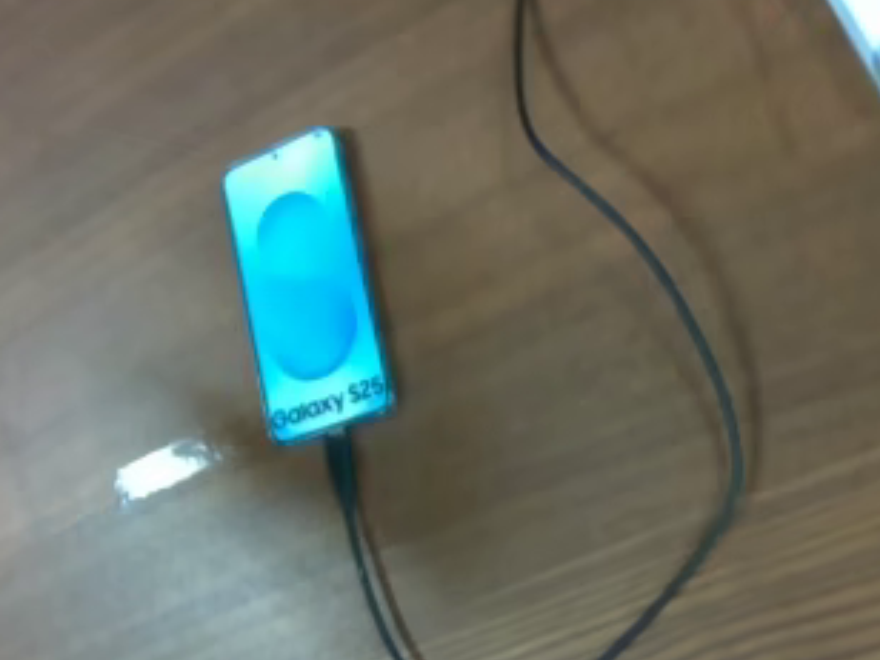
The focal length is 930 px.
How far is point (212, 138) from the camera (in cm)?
48.0
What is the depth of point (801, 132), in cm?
38.6
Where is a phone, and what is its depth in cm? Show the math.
Location: (315, 338)
Edges: (275, 146), (334, 426)
Apparent span = √((334 − 275)² + (426 − 146)²) = 286 px
True span ≈ 14.4 cm
Distance from the camera = focal length × true span / apparent span = 930 × 14.4 / 286 = 46.8 cm
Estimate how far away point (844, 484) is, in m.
0.372
